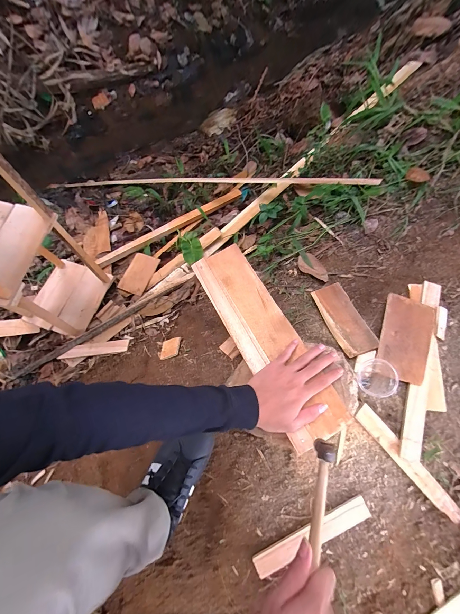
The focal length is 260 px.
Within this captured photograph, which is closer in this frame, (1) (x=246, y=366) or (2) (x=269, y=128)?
(1) (x=246, y=366)

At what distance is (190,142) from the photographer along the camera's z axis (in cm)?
140.2

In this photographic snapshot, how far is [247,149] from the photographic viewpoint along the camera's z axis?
122.3 centimetres

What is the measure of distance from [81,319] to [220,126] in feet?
4.35

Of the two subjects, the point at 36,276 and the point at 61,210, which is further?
the point at 61,210

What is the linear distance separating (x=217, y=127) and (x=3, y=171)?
51.90 inches

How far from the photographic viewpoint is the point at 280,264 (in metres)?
0.77

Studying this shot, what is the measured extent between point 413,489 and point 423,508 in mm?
60

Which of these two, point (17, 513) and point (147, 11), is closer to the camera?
point (17, 513)

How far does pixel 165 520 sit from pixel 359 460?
39.8cm

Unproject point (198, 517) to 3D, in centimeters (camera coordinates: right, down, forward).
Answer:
(-6.7, 44.8, 55.3)

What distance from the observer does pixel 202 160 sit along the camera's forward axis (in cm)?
124.1

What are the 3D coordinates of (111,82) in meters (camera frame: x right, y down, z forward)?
(-0.724, -1.375, 1.596)

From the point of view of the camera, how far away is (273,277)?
76.0 cm

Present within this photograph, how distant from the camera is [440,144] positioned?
693mm

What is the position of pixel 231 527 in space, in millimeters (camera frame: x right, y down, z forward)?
(2, 448, 529)

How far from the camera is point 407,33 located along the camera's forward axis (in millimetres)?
1139

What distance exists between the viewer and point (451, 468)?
22.88 inches

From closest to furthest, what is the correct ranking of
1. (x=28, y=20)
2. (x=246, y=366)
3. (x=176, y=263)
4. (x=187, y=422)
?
(x=187, y=422), (x=246, y=366), (x=176, y=263), (x=28, y=20)

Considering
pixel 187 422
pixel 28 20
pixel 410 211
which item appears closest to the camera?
pixel 187 422

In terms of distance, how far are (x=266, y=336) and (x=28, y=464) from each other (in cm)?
36.4

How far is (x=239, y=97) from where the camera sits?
1577 millimetres

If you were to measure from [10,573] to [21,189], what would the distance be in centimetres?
64.8
